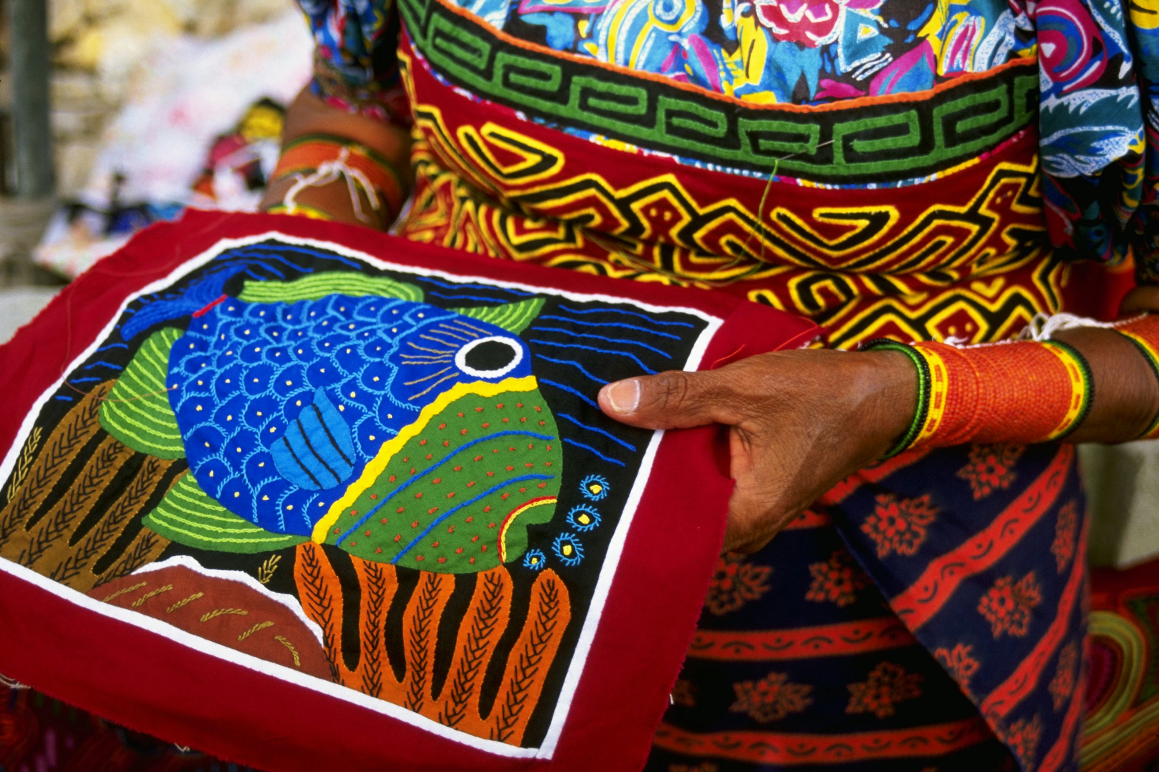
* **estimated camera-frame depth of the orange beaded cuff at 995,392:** 50 cm
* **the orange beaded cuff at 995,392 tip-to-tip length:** 10 cm
